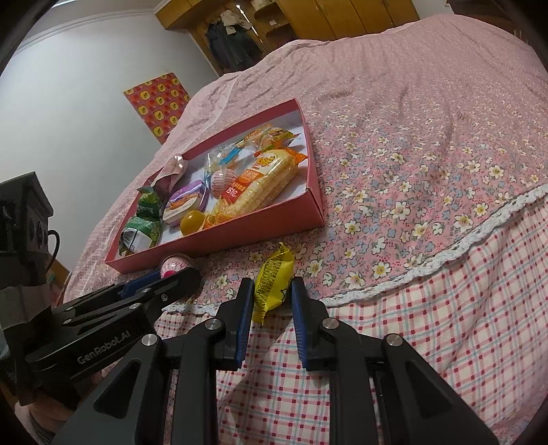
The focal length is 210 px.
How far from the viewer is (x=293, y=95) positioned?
17.36 inches

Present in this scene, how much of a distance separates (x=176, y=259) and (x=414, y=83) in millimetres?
447

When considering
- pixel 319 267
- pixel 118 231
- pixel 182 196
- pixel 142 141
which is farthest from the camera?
pixel 142 141

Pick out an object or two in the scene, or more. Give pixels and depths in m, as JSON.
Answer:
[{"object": "tray", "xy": [313, 192], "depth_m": 0.121}, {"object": "yellow packet", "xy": [274, 279], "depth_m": 0.112}]

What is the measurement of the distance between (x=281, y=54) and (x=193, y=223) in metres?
0.983

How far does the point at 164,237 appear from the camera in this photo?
224mm

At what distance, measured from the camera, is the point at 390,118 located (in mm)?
175

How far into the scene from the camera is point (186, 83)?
2015mm

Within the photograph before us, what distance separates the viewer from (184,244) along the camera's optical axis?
15.3 cm

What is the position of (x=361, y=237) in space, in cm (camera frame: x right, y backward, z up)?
(4.9, -11.4, -0.5)

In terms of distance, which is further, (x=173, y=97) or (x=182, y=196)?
(x=173, y=97)

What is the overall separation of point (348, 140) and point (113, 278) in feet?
1.112

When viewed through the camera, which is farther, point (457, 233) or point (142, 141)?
point (142, 141)

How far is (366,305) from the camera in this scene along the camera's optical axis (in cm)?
9.1

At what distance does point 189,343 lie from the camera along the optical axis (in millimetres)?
64

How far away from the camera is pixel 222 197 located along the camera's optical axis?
6.75 inches

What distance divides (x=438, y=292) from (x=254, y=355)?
0.099 meters

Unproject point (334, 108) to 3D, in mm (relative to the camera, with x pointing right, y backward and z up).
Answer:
(73, -224, 150)
